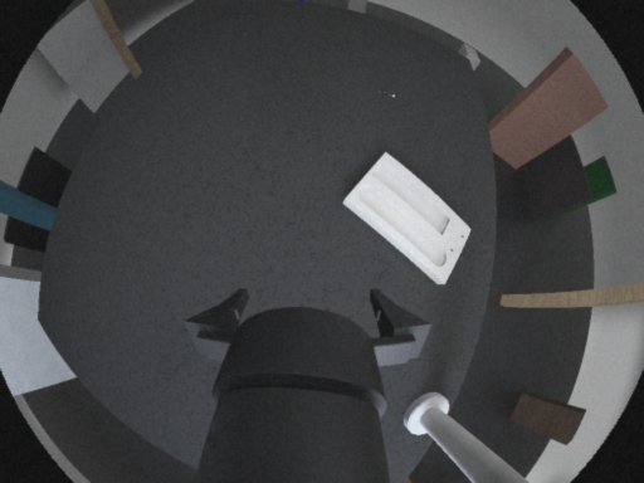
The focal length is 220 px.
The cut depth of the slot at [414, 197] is 0.010 metres.
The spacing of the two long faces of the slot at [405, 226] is 0.034 metres.
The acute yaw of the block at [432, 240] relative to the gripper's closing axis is 39 deg.
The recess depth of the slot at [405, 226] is 0.008 metres.
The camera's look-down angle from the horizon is 78 deg.
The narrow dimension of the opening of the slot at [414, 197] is 0.040 metres.
